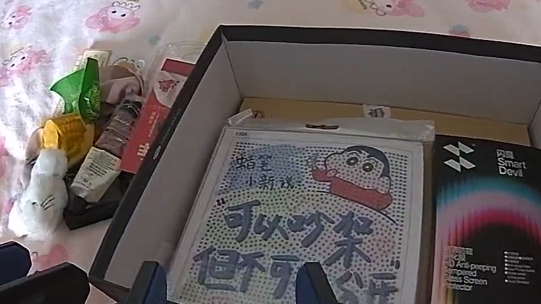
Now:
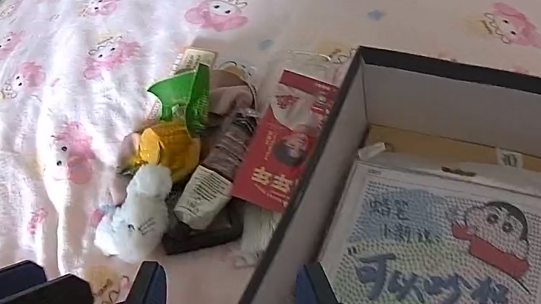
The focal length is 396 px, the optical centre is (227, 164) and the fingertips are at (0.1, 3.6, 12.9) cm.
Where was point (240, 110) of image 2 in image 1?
[128, 97]
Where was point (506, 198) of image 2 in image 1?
[367, 142]
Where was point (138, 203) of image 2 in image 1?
[39, 183]
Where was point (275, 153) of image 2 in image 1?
[158, 131]
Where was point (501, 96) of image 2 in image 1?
[361, 53]
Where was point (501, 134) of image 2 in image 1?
[367, 91]
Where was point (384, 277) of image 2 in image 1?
[250, 221]
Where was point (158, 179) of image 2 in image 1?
[56, 160]
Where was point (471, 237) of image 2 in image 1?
[331, 179]
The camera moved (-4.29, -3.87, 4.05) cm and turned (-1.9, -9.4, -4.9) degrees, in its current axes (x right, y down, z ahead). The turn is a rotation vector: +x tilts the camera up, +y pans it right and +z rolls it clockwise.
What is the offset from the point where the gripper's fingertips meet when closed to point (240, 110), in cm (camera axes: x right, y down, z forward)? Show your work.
Same point in image 1: (128, 97)
Lens distortion: too large to triangulate
Depth ≈ 37.0 cm
Right of the camera = (x − centre x) × depth ÷ focal length = (240 − 227) × 37.0 ÷ 396 = 1.2 cm
Down from the camera = (y − centre y) × depth ÷ focal length = (110 − 164) × 37.0 ÷ 396 = -5.0 cm
Offset = (right, down, depth) − fingertips = (1.2, -5.0, 37.0) − (0.1, 3.6, 12.9) = (1.1, -8.6, 24.1) cm
Between the fingers? no
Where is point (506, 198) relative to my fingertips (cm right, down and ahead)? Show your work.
Same point in image 1: (367, 142)
Lens distortion: too large to triangulate
Depth ≈ 23.0 cm
Right of the camera ≈ 19.9 cm
Down from the camera ≈ 2.4 cm
Offset = (right, down, depth) − fingertips = (19.9, 2.4, 23.0) − (0.1, 3.6, 12.9) = (19.8, -1.2, 10.1) cm
Between the fingers? no
